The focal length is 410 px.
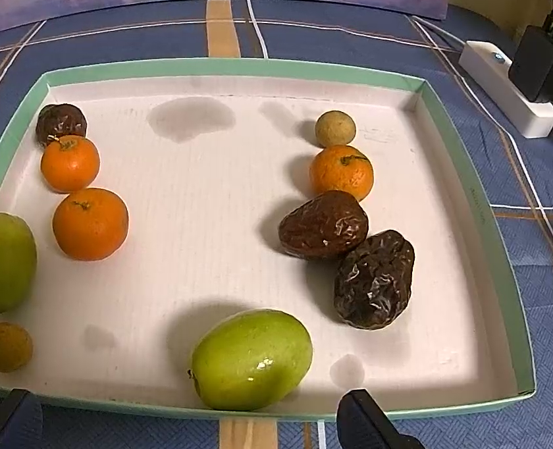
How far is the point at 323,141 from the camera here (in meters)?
0.26

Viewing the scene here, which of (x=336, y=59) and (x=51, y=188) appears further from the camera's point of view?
(x=336, y=59)

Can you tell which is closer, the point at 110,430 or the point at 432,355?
the point at 110,430

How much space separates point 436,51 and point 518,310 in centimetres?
31.1

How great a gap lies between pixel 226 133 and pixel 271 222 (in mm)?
77

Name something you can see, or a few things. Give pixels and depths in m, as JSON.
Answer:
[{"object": "small brown fruit", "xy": [6, 347], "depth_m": 0.145}, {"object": "small pale fruit", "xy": [336, 128], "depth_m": 0.248}, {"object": "green apple", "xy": [251, 358], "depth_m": 0.142}, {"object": "dark date", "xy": [60, 124], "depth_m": 0.219}, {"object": "green mango", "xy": [0, 262], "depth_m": 0.156}]

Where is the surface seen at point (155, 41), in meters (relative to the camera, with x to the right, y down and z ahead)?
(-0.100, -0.168, 0.328)

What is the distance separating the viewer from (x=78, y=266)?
0.629 feet

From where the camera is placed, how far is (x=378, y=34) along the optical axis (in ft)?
1.27

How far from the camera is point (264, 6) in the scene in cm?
39.8

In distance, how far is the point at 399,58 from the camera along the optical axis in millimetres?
358

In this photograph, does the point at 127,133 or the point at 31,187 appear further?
the point at 127,133

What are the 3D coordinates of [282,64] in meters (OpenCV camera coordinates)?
(0.008, -0.114, 0.274)

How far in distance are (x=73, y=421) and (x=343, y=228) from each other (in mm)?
153

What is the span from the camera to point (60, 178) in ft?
0.67

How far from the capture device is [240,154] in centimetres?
25.1

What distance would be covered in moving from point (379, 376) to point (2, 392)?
0.564 feet

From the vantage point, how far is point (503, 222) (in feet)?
0.82
